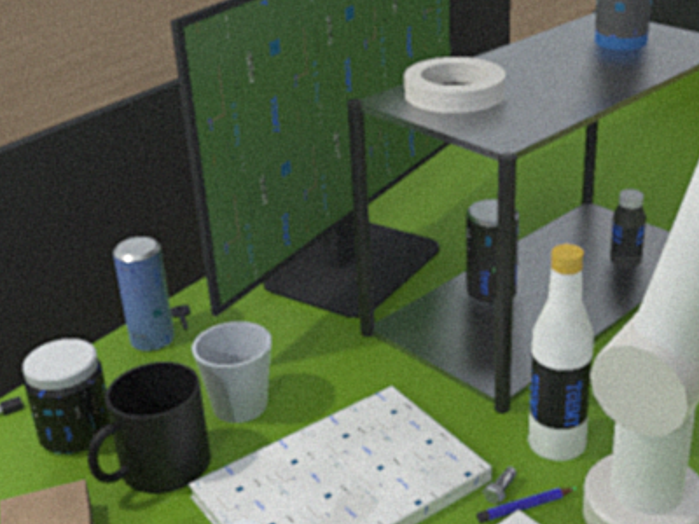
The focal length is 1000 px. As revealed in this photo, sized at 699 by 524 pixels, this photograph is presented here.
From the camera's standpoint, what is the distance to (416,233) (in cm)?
146.7

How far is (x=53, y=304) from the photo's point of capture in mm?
1559

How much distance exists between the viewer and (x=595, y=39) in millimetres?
1236

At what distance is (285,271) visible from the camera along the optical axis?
1373 millimetres

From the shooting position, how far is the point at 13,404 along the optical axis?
45.52 inches

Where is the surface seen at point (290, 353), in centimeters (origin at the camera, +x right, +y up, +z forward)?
(-7.0, -11.0, 122.4)

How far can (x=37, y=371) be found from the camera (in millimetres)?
1053

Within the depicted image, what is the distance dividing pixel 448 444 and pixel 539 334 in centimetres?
15.7

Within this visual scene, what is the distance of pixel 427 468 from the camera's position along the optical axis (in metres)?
1.008

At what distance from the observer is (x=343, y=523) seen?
953 mm

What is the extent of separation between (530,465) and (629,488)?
0.140 m

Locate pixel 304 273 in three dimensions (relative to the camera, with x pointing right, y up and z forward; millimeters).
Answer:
(-59, -15, 1366)
